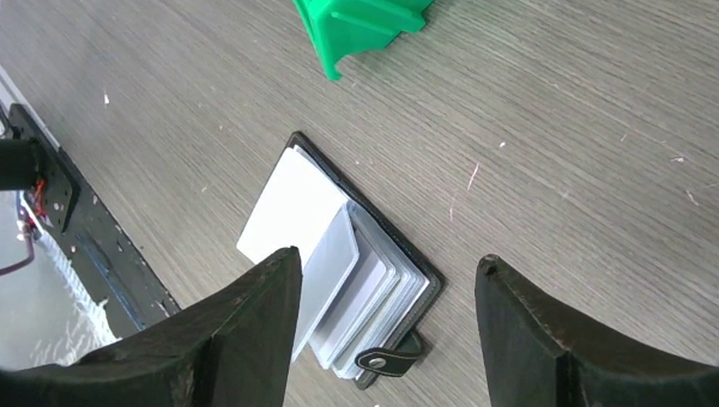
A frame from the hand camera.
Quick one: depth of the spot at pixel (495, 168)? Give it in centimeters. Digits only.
28.2

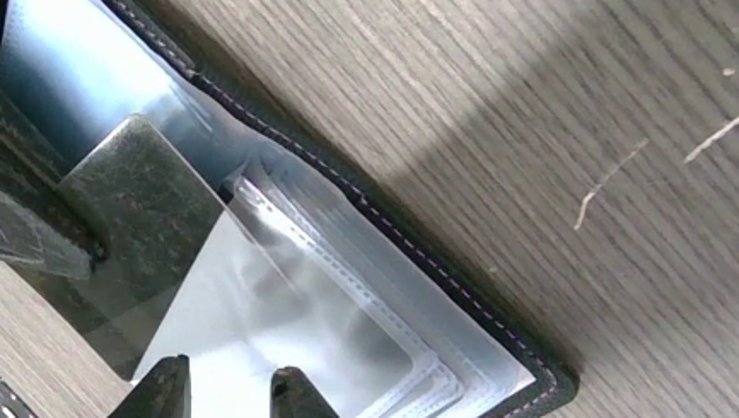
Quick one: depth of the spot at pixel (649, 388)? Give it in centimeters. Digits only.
14.9

